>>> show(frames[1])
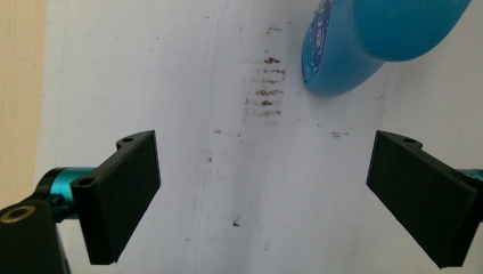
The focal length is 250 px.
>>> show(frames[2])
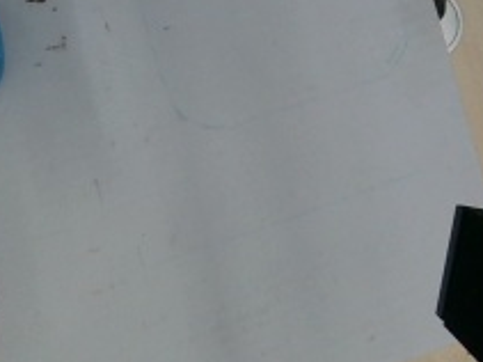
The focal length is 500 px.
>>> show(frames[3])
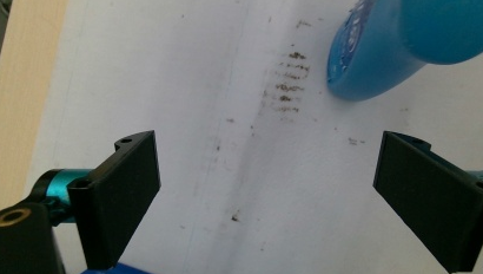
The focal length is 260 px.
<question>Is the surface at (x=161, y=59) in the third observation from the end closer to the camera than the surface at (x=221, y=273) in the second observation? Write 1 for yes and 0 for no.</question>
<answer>1</answer>
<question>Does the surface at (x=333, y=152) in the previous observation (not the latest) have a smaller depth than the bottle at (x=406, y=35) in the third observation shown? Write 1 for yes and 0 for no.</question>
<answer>0</answer>
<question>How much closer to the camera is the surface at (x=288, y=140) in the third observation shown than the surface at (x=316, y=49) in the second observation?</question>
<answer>98 millimetres</answer>
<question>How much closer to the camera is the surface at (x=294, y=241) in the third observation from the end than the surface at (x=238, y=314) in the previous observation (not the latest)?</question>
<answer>73 millimetres</answer>
